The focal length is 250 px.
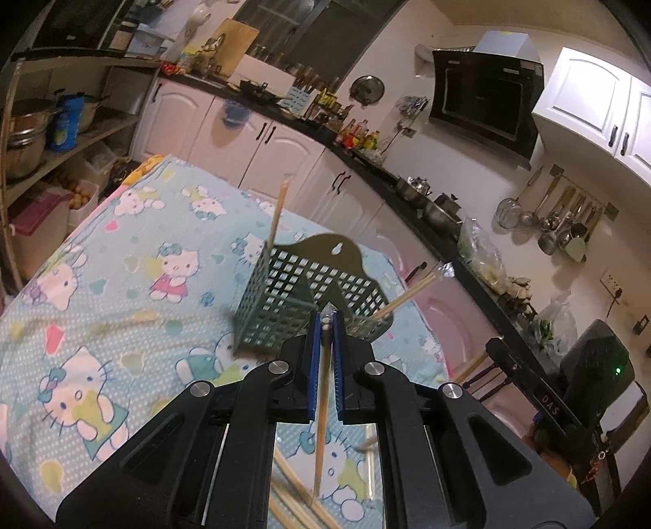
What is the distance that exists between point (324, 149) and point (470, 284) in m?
1.368

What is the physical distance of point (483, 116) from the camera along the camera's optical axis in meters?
1.070

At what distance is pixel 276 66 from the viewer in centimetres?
159.2

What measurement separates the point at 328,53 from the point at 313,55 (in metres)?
0.135

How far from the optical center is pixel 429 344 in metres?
0.544

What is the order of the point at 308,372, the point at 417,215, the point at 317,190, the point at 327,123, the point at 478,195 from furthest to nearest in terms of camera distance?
the point at 327,123 → the point at 317,190 → the point at 478,195 → the point at 417,215 → the point at 308,372

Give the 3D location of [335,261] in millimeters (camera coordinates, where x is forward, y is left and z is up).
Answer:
(327, -14, -3)

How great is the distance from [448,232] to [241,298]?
723 millimetres

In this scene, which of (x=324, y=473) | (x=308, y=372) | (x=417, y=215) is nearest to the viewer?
(x=308, y=372)

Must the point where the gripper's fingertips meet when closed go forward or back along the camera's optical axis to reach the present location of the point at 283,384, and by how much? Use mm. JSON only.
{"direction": "back", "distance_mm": 55}

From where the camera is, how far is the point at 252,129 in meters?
1.388

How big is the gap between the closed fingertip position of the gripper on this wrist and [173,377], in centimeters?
19.5

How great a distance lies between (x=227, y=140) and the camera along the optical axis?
1.378m

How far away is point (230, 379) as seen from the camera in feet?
0.806

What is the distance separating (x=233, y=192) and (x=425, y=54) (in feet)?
7.551

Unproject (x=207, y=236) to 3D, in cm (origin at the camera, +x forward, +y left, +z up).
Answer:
(41.5, 21.1, 4.2)

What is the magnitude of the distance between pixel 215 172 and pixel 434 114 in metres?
1.578

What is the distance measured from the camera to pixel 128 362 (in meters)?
0.183

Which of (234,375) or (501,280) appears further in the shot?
(501,280)

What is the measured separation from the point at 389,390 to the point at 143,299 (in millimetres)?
304

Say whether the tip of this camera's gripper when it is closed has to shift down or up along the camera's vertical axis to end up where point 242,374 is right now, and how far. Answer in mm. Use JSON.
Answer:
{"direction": "down", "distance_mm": 98}

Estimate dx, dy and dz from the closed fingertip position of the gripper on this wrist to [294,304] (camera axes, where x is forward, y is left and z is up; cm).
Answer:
(12.5, 3.1, -1.2)

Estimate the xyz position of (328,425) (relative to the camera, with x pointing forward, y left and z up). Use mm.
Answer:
(262, -4, -206)

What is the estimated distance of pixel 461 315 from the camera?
2.048 feet

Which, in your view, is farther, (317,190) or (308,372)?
(317,190)

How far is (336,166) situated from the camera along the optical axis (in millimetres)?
1438

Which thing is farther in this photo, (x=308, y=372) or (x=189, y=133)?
(x=189, y=133)
